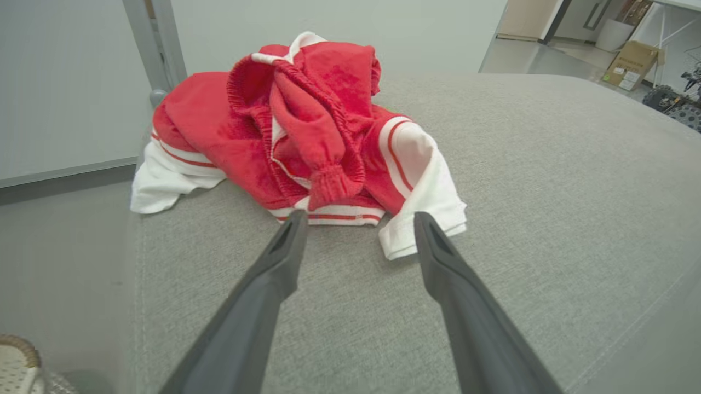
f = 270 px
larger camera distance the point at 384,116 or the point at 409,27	The point at 409,27
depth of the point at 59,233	54.5cm
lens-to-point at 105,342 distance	41.9cm
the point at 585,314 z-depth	19.0cm
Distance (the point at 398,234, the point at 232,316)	11.9cm
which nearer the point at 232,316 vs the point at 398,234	The point at 232,316
